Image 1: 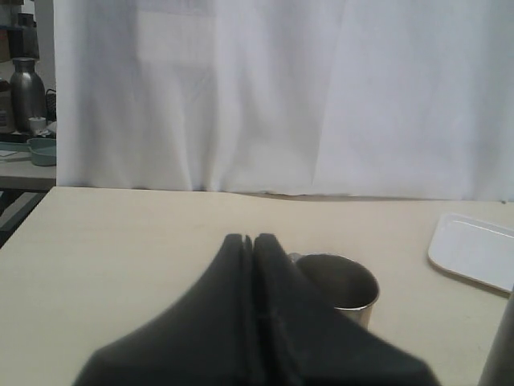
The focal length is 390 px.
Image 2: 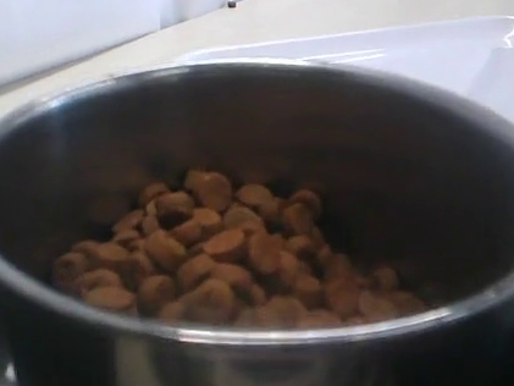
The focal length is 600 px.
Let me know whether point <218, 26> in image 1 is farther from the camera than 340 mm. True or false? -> True
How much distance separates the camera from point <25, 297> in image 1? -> 436 mm
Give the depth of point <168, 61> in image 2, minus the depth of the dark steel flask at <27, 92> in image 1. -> -627 mm
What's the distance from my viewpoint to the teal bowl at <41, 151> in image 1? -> 846 mm
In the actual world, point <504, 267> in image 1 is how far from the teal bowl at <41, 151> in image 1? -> 867 mm
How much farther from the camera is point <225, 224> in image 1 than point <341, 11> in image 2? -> 132 mm
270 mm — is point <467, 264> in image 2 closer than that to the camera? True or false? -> True
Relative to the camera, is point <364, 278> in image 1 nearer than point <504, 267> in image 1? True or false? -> True
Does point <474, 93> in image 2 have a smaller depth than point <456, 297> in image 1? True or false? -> True
